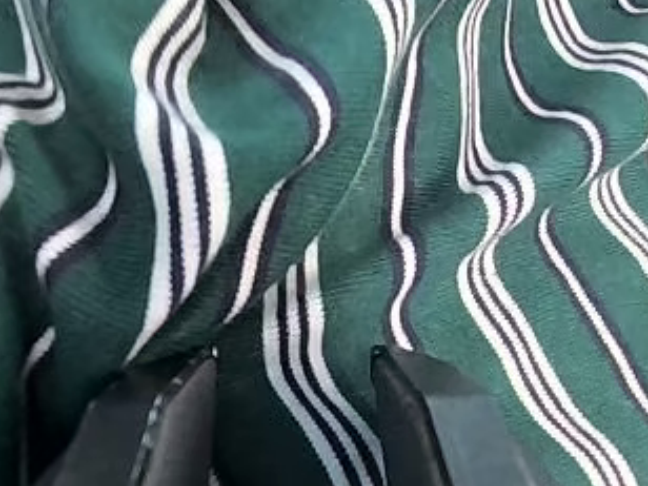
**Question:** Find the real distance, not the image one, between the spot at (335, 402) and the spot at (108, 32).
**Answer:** 60 millimeters.

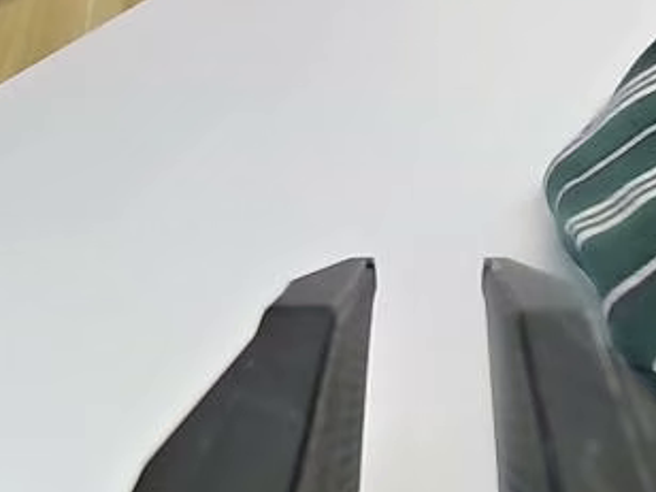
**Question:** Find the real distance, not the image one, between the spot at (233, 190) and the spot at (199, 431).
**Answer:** 177 millimeters.

